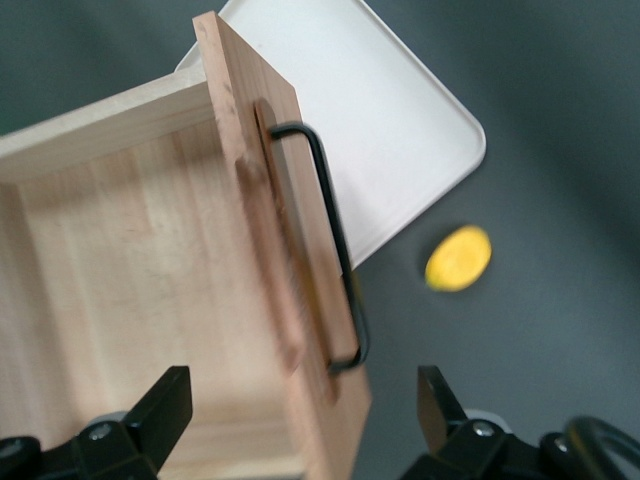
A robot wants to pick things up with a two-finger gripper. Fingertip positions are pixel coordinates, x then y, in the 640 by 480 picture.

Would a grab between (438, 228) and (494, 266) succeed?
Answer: Yes

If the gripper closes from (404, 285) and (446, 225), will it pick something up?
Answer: No

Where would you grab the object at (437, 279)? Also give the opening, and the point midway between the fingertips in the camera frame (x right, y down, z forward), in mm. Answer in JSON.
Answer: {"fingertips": [[435, 235], [478, 280]], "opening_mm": 74, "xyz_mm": [160, 21, 465]}

